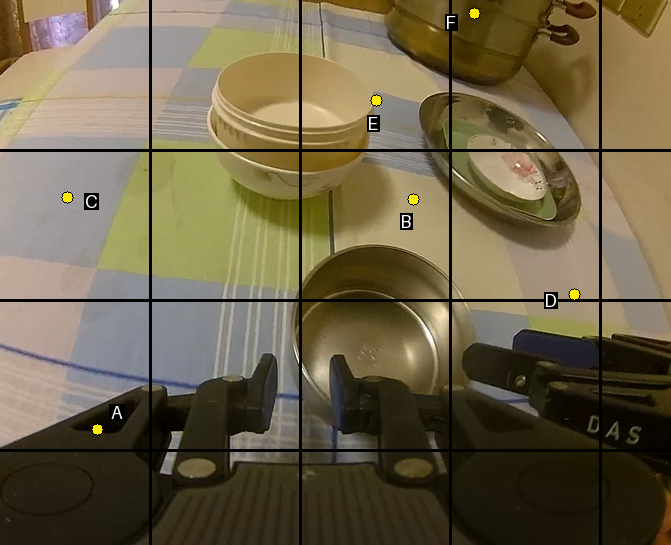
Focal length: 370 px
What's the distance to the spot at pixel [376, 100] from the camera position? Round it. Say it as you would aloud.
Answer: Forty-two centimetres.
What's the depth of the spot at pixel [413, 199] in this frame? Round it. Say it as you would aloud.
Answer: Thirty-four centimetres.
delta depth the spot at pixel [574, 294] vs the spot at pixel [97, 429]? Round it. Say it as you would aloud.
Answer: Twenty-six centimetres.
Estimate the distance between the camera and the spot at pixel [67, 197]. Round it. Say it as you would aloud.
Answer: Twenty-six centimetres.
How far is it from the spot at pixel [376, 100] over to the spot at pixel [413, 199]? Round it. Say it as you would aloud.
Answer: Seventeen centimetres.
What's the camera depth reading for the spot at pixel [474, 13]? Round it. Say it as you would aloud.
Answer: Forty-one centimetres.
